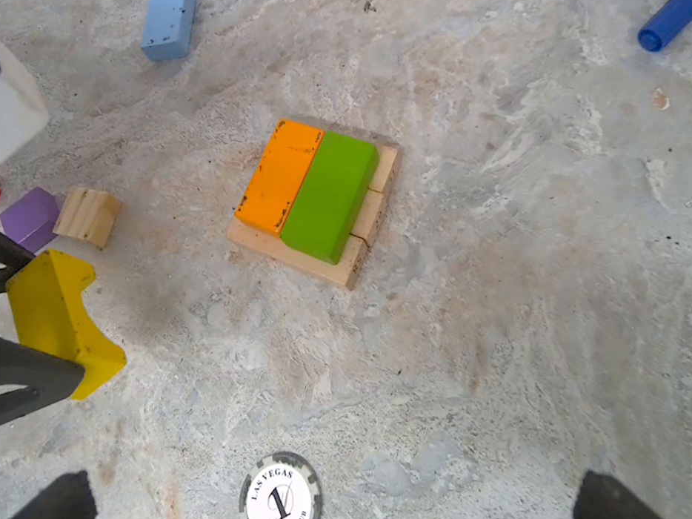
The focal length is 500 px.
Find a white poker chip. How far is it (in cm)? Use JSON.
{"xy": [281, 502], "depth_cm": 23.6}
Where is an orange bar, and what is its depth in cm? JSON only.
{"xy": [281, 176], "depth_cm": 26.5}
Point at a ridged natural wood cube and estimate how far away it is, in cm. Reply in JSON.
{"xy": [88, 216], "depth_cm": 30.5}
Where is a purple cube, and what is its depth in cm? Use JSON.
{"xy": [31, 216], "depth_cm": 31.5}
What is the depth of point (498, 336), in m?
0.240
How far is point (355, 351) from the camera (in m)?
0.254
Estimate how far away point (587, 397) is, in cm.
22.3
